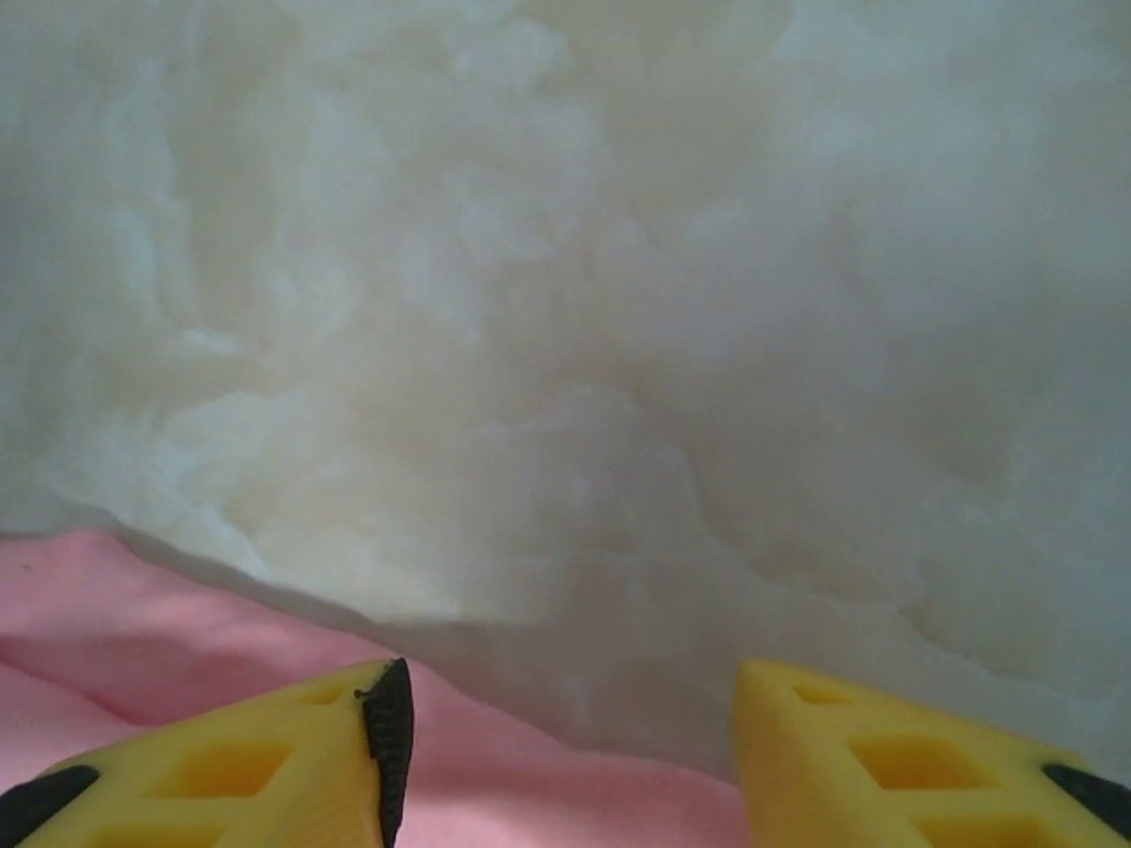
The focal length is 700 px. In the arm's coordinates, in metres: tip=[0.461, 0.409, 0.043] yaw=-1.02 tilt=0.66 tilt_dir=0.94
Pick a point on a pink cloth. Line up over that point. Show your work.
Pink cloth: pixel (115, 645)
Going straight down, the gripper lands at: (613, 661)
Error right in the image ≈ -0.107 m
Error up in the image ≈ -0.001 m
Image right, in the arm's axes = (cos(yaw), sin(yaw)) = (cos(-1.02), sin(-1.02)) = (0.523, -0.852)
Image up, in the arm's axes = (-sin(yaw), cos(yaw)) = (0.852, 0.523)
Move = error right · image right + error up · image up = -0.107 · (0.523, -0.852) + (-0.001) · (0.852, 0.523) = (-0.057, 0.091) m
New position = tip + move = (0.461, 0.409) + (-0.057, 0.091) = (0.404, 0.500) m
Distance to move = √((-0.057)² + 0.091²) = 0.107 m
Lined up to begin with (within 0.02 m)? 0.107 ≥ 0.02, so no
